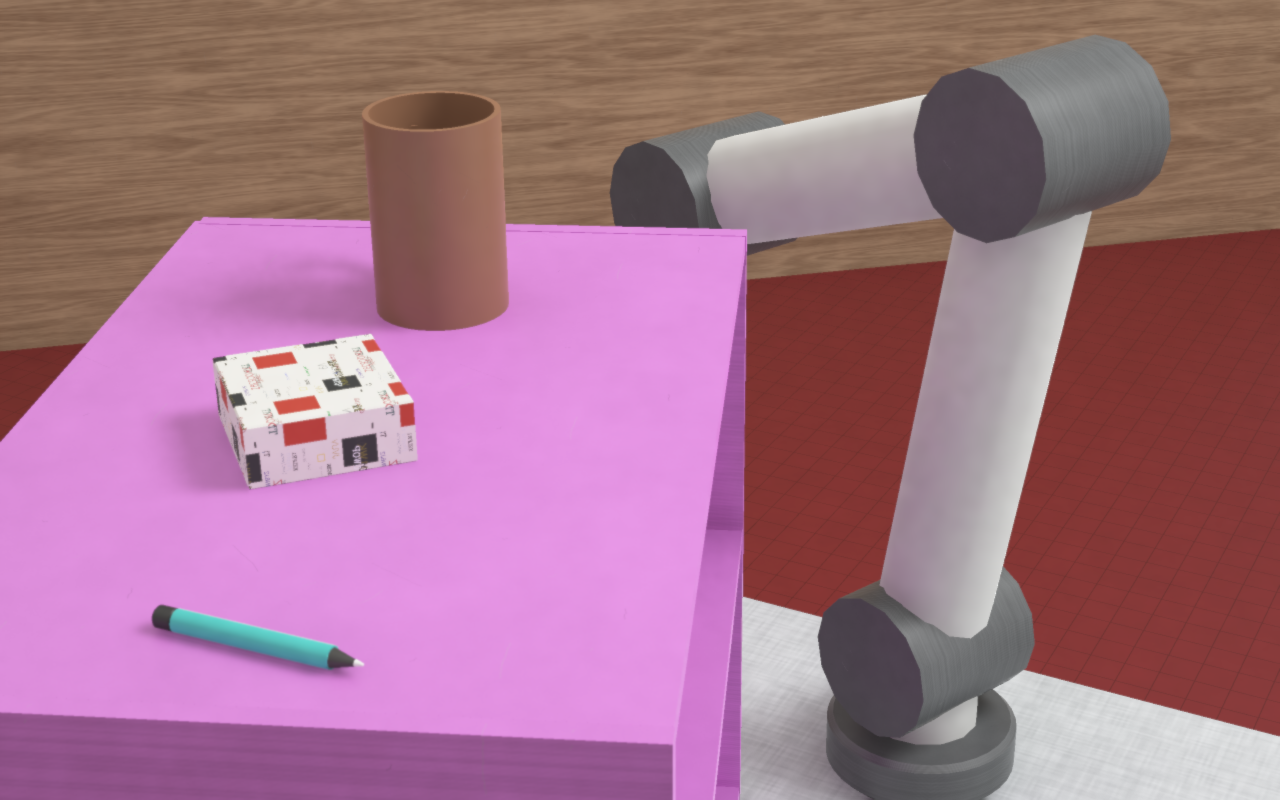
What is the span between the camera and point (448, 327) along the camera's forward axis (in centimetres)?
99.6

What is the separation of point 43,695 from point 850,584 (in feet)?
8.143

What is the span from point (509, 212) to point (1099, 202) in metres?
3.085

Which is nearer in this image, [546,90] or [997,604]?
[997,604]

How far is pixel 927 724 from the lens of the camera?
127.1cm

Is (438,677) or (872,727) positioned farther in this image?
(872,727)

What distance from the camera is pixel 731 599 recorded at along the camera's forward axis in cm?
112.1

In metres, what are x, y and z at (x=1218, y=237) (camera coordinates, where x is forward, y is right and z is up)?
(4.494, 1.321, 0.371)

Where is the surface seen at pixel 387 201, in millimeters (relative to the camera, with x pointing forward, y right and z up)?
(974, -125, 98)

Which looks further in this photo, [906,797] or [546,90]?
[546,90]

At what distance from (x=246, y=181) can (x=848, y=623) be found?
9.549 ft

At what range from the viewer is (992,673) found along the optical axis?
1.265 metres

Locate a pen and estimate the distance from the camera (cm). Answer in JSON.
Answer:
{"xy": [251, 638], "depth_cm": 72.1}

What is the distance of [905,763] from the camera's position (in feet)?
4.132

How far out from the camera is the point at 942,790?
4.137 feet

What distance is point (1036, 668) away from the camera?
289.1 centimetres

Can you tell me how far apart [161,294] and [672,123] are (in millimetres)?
3123

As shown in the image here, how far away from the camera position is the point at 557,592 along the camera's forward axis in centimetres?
76.2
